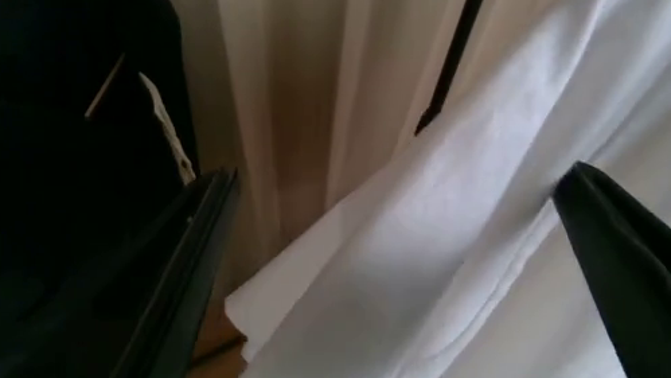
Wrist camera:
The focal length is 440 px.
Operator: Ranking the spot at (206,136) and the spot at (3,339) by distance from the camera, which comes out farther?
Robot: spot at (206,136)
Operator: In three-dimensional space, how far apart are the spot at (164,113) and the spot at (260,16), in cm?
Robot: 25.2
Operator: distance from camera to the spot at (426,10), in cm?
Robot: 77.8
Operator: Please tell me the depth of the spot at (343,164) as seen from the camera. Measure in cm.
Robot: 106.0
Operator: Find the distance between the spot at (277,77) and the camera. Measure in cm.
Robot: 72.9
Operator: Between the spot at (206,136) and the spot at (3,339), what's the distance, in cm?
Robot: 49.2
